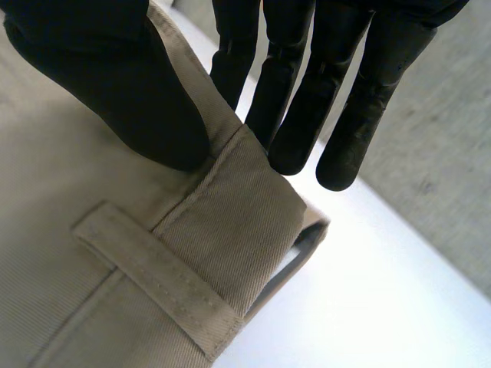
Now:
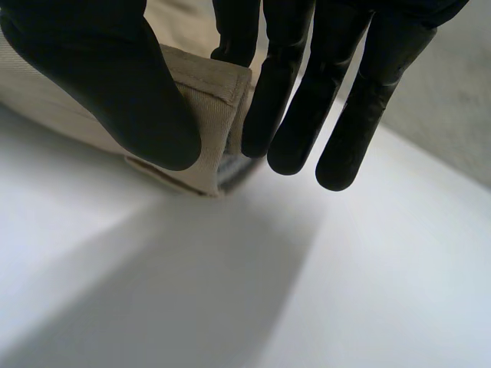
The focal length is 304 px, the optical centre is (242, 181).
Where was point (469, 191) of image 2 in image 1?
out of view
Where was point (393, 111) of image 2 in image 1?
[465, 252]
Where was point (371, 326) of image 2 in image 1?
out of view
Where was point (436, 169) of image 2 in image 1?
out of view
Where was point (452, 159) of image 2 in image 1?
out of view
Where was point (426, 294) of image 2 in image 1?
out of view
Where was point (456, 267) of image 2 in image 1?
out of view
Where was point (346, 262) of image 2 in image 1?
out of view
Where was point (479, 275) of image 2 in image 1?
out of view
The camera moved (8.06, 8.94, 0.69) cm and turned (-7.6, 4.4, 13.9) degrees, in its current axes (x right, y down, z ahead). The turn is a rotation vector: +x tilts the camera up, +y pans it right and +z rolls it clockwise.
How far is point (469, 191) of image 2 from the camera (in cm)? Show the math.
Match in image 1: out of view, so can't triangulate
Depth ≈ 48.3 cm
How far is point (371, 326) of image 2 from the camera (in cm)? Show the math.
Match in image 1: out of view, so can't triangulate
Depth ≈ 26.0 cm
